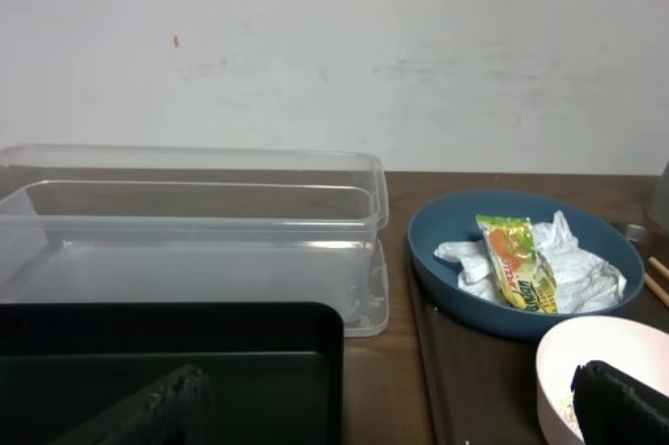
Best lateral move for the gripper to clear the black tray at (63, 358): right.
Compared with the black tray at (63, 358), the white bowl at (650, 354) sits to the right in the photo.
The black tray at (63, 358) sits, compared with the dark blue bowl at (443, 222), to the left in the photo.
